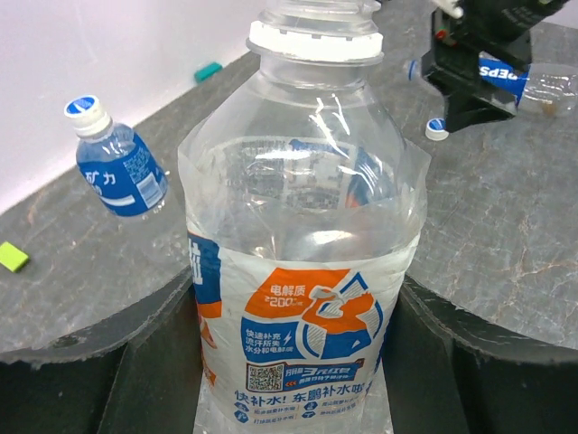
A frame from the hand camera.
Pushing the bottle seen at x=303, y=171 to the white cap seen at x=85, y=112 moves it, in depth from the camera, farther
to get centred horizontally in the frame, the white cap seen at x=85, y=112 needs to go right.
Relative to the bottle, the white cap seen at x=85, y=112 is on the left in the image.
